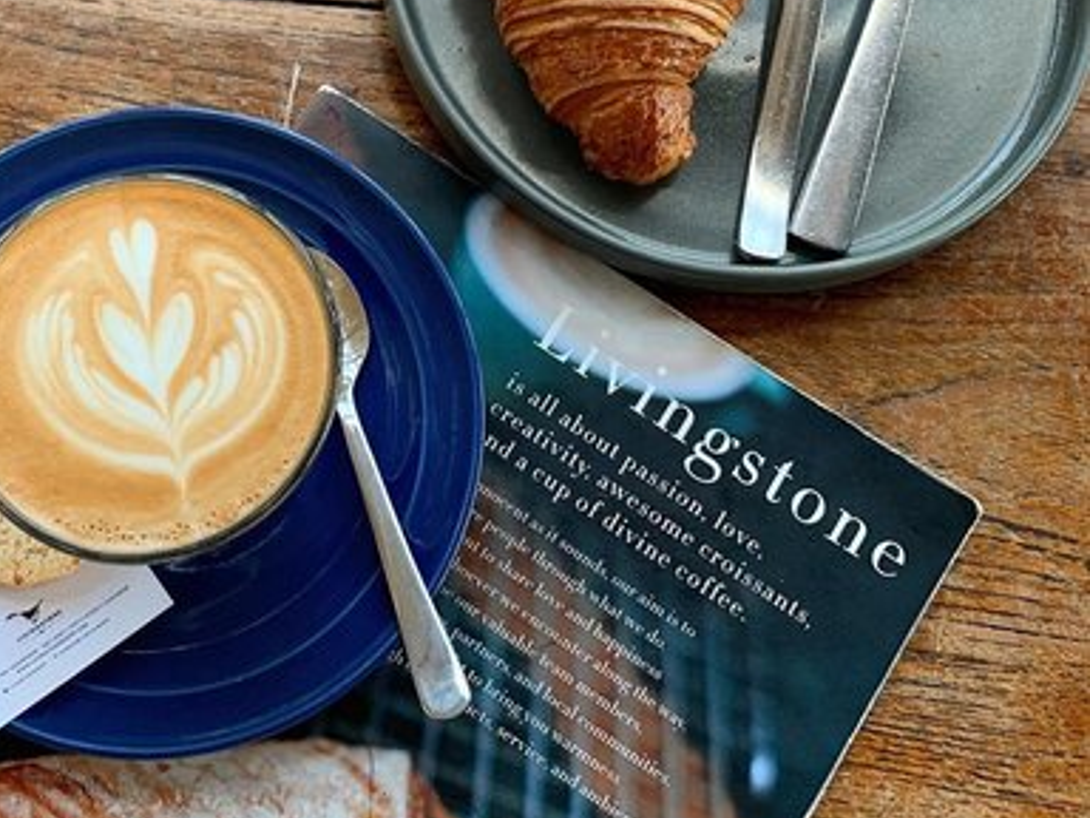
Is it more than 46 inches from the camera to the blue saucer? True or false?
Answer:
false
Tell me the distance from the viewpoint to the metal spoon.
Answer:
24.2 inches
Depth to pixel column 747, row 393, please.
Answer:
26.0 inches
Let me check the distance from pixel column 390, row 384 to the metal spoon near column 387, row 524.
Answer:
1.5 inches
please estimate depth for pixel column 855, row 435
Answer:
25.9 inches
What distance is pixel column 390, row 384 from the camera at?
Answer:
24.9 inches
Pixel column 835, row 382 — depth?
Answer:
26.1 inches
